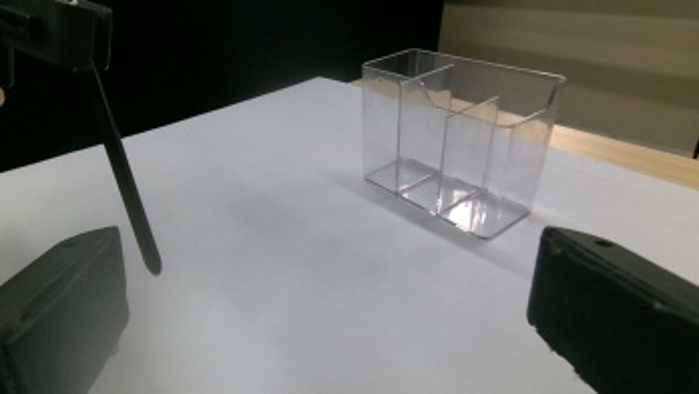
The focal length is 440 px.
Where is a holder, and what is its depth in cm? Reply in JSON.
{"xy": [420, 125], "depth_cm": 30.5}
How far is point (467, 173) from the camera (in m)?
0.288
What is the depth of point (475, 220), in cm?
30.0
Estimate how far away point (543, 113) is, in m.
0.266
